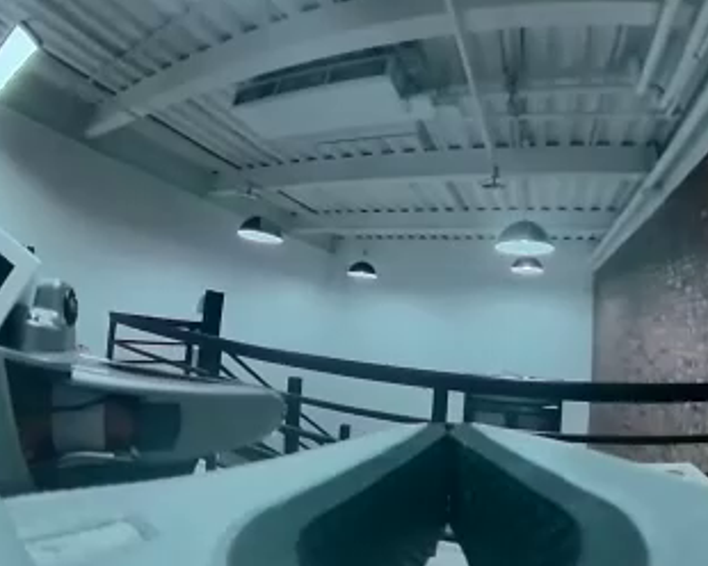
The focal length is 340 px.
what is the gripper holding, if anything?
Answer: nothing that can be seen
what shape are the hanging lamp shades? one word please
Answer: dome
Does the spot at (208,131) fall at a range of less than 7 m from the camera? Return a boolean.
Answer: True
Which is at less depth: the spot at (396,313) or the spot at (220,181)?
Answer: spot at (220,181)
How far apart, point to point, are the spot at pixel (606,393) and the spot at (348,329)? In m, please. Leave out the unit.
Answer: 5.24
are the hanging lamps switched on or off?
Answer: the hanging lamps are switched on.
Identify whichever of the spot at (140,281) and the spot at pixel (606,393) lies farther from the camera.
Answer: spot at (140,281)
